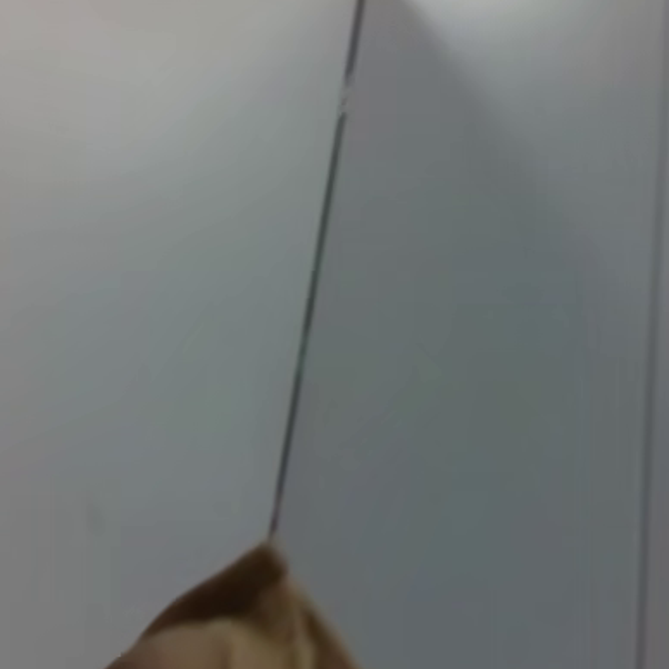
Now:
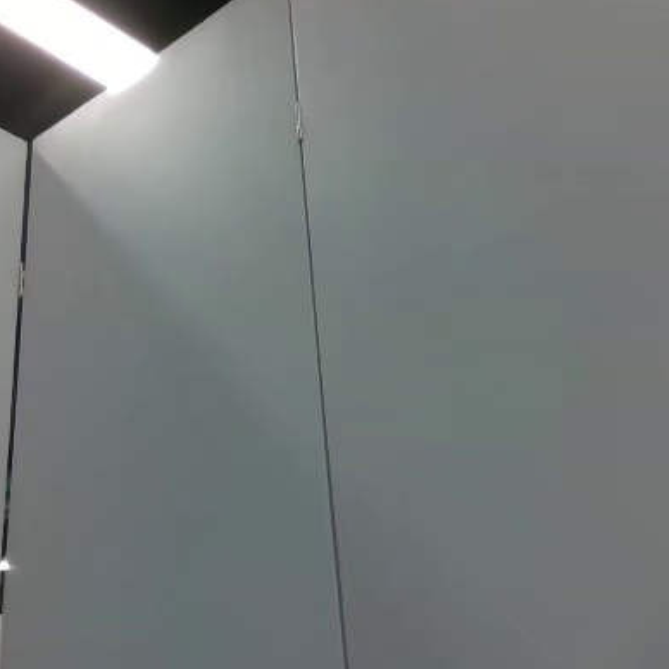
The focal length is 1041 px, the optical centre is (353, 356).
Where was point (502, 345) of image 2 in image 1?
out of view
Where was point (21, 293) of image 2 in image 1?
[343, 110]
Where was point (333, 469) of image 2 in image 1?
[659, 323]
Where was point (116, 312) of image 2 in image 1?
[431, 135]
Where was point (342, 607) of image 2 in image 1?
[652, 484]
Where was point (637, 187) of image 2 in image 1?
out of view
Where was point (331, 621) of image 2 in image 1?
[637, 498]
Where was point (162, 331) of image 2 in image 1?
[478, 156]
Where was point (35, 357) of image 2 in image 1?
[346, 182]
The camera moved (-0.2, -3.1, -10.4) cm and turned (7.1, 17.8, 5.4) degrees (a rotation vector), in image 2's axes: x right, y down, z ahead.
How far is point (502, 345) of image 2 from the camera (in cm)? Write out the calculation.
Match in image 1: out of view, so can't triangulate
Depth by eye ≈ 72.9 cm
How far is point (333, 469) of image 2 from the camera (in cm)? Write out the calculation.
Match in image 1: (659, 323)
Lens distortion: small
With the camera's turn undone = (659, 323) rotated by (-7.1, -17.8, -5.4) degrees = (329, 439)
Disparity in y = 439 − 469 = -30 px
Pixels from centre = 439 − 356 = 83 px
Depth = (focal length × move down − pixels from centre × move ahead) / disparity = (1041 × (-3.1) − 83 × (-10.4)) / (-30) = (-3227.1 − (-863.2)) / (-30) = -2363.9 / (-30) = 78.8 cm
